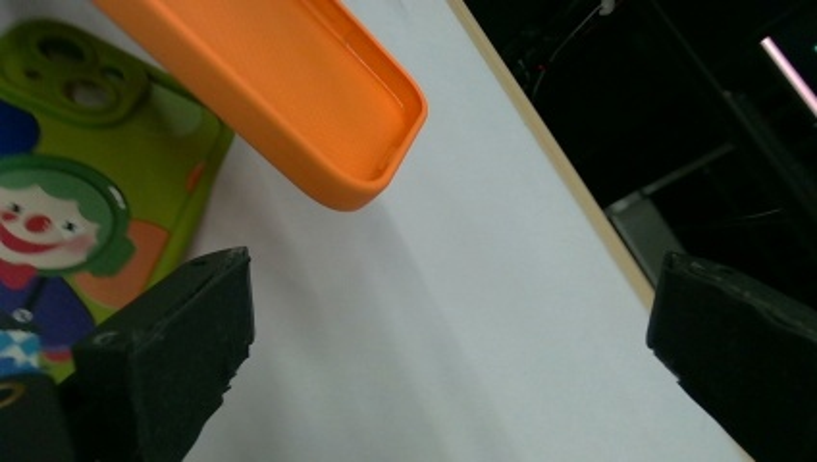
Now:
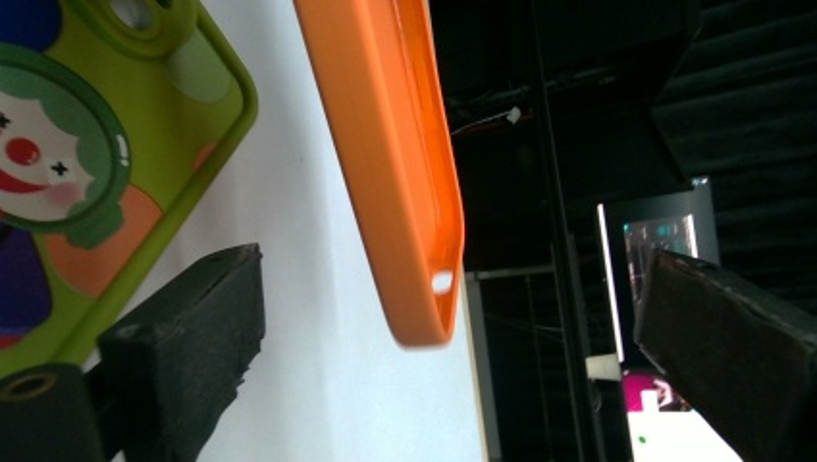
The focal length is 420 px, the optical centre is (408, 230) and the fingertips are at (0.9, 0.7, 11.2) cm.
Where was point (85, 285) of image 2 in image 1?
[117, 303]
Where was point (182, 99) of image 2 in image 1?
[160, 141]
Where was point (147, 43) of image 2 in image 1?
[111, 112]
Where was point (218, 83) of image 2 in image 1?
[192, 116]
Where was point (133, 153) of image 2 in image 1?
[127, 196]
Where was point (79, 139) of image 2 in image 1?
[78, 201]
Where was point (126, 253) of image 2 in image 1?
[144, 271]
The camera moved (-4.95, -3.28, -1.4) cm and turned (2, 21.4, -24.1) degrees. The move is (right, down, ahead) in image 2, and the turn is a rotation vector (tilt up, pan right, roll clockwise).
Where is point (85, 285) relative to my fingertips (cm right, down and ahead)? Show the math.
Match in image 1: (117, 303)
Lens distortion: small
Without the rotation = (117, 303) rotated by (-2, -21.4, 24.1) degrees = (-227, 127)
Parallax in x = -227 - 85 = -312 px
Pixels from centre = -227 - 408 = -635 px
Depth = (focal length * move right - pixels from centre * move ahead) / parallax = (420 * (-4.95) - (-635) * (-1.4)) / (-312) = (-2079 - 889) / (-312) = -2968 / (-312) = 9.5 cm
Right of the camera = (x - centre x) * depth / focal length = (85 - 408) * 9.5 / 420 = -7.3 cm
Down from the camera = (y - centre y) * depth / focal length = (285 - 230) * 9.5 / 420 = 1.2 cm
Offset = (right, down, depth) - fingertips = (-7.3, 1.2, 9.5) - (0.9, 0.7, 11.2) = (-8.2, 0.5, -1.7) cm
Is that point where the fingertips would close? no
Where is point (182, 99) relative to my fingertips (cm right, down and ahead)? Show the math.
Match in image 1: (160, 141)
Lens distortion: small
Without the rotation = (160, 141) rotated by (-2, -21.4, 24.1) degrees = (-27, -37)
Parallax in x = -27 - 182 = -209 px
Pixels from centre = -27 - 408 = -435 px
Depth = (focal length * move right - pixels from centre * move ahead) / parallax = (420 * (-4.95) - (-435) * (-1.4)) / (-209) = (-2079 - 609) / (-209) = -2688 / (-209) = 12.9 cm
Right of the camera = (x - centre x) * depth / focal length = (182 - 408) * 12.9 / 420 = -6.9 cm
Down from the camera = (y - centre y) * depth / focal length = (99 - 230) * 12.9 / 420 = -4.0 cm
Offset = (right, down, depth) - fingertips = (-6.9, -4.0, 12.9) - (0.9, 0.7, 11.2) = (-7.8, -4.7, 1.7) cm
Is that point where the fingertips would close? no
